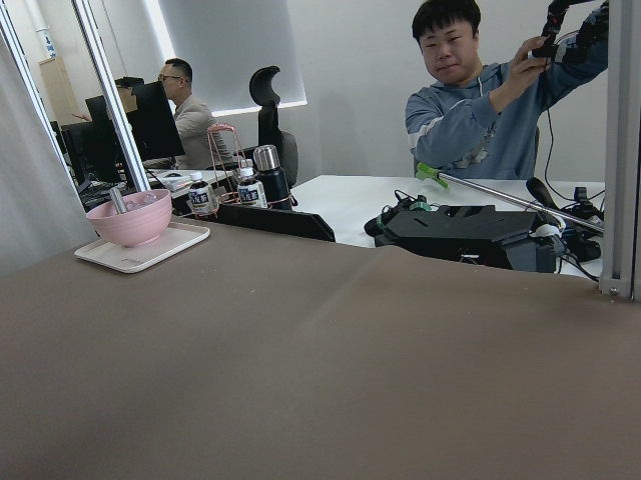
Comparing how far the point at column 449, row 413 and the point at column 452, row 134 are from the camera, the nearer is the point at column 449, row 413.
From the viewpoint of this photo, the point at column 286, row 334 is 62.0 cm away.
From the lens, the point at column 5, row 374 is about 66.9 cm away.
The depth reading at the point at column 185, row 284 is 84.3 cm.
